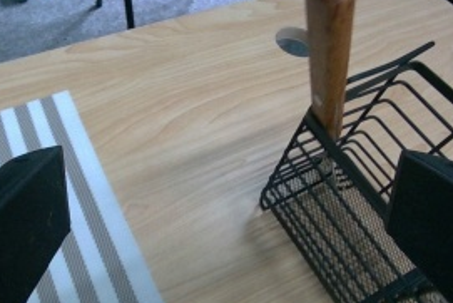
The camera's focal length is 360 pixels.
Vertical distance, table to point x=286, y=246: 0.0 inches
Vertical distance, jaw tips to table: 6.3 inches
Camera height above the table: 10.1 inches
